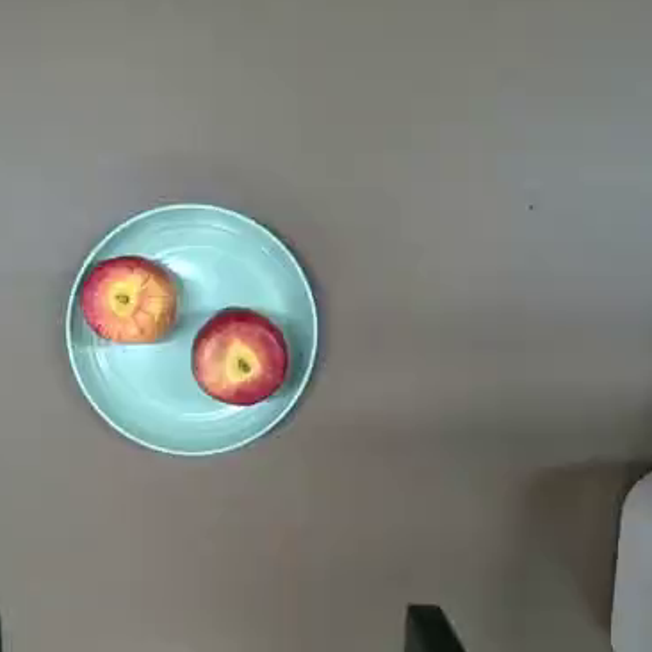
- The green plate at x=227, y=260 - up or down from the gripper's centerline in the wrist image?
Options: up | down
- up
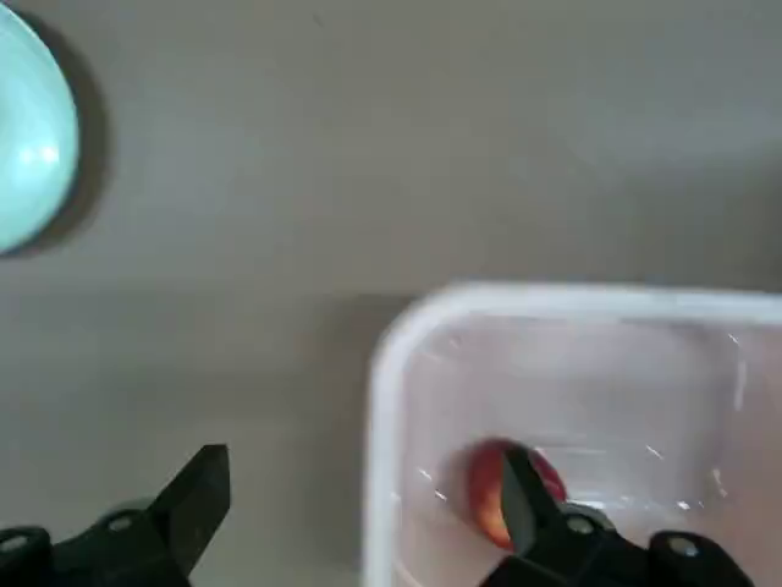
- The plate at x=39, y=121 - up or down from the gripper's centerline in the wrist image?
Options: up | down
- up
